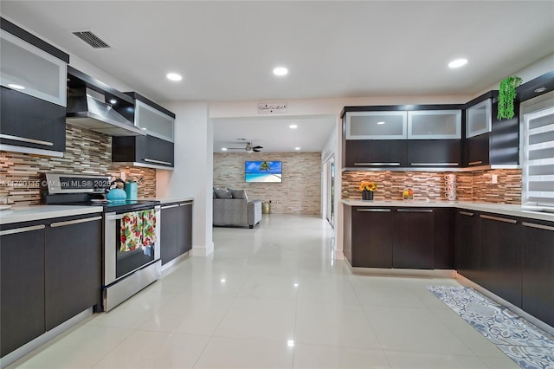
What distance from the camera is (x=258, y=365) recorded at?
156 centimetres

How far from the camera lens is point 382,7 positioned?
6.15 ft

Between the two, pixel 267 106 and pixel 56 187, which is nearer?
pixel 56 187

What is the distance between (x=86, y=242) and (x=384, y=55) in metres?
3.23

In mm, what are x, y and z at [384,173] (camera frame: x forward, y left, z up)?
(3783, -1612, 162)

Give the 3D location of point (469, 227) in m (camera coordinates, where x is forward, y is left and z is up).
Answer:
(2.83, -2.15, -0.48)

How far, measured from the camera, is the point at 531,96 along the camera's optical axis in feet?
8.75

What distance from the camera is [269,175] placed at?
9.77 meters

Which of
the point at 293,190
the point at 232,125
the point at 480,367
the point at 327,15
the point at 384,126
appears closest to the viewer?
the point at 480,367

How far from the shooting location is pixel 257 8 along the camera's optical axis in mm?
1896

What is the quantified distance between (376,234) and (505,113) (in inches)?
74.2

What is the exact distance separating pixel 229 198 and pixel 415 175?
443 cm

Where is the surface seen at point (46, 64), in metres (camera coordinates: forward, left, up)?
(2.03, 1.85, 0.96)

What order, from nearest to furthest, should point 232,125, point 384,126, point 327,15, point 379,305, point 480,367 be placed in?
point 480,367
point 327,15
point 379,305
point 384,126
point 232,125

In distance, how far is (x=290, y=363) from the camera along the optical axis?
5.23 feet

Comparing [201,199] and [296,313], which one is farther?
[201,199]

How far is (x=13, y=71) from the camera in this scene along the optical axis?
1.81m

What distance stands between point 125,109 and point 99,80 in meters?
0.39

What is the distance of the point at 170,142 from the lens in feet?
12.9

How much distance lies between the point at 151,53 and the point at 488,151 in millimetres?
3824

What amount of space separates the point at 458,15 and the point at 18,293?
3.61 meters

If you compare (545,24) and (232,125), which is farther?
(232,125)

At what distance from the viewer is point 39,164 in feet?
7.57
